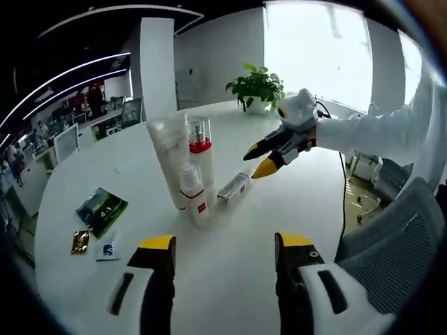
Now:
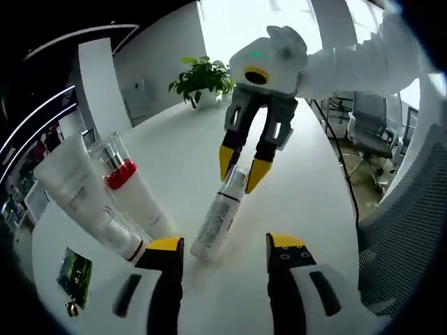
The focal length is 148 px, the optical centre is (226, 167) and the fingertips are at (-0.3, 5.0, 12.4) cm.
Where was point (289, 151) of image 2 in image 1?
[303, 173]
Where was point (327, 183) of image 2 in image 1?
[326, 203]
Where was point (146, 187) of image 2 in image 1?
[211, 159]
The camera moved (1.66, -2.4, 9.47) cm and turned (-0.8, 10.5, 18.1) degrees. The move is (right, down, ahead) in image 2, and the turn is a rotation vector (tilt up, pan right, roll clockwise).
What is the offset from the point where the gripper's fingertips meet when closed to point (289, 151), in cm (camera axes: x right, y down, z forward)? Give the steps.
In image 1: (303, 173)
Lens distortion: too large to triangulate
Estimated depth ≈ 32.2 cm
Right of the camera ≈ 14.8 cm
Down from the camera ≈ -4.0 cm
From the fingertips = (right, down, depth) - fingertips = (14.8, -4.0, 32.2) - (-0.3, 5.0, 12.4) = (15.1, -9.0, 19.8) cm
Would the fingertips close on that exact spot? no
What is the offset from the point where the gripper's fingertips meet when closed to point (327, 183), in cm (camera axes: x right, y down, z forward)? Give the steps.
In image 1: (326, 203)
Lens distortion: too large to triangulate
Estimated depth ≈ 21.9 cm
Right of the camera ≈ 18.3 cm
Down from the camera ≈ 2.9 cm
From the fingertips = (right, down, depth) - fingertips = (18.3, 2.9, 21.9) - (-0.3, 5.0, 12.4) = (18.6, -2.1, 9.5) cm
Would the fingertips close on that exact spot? no
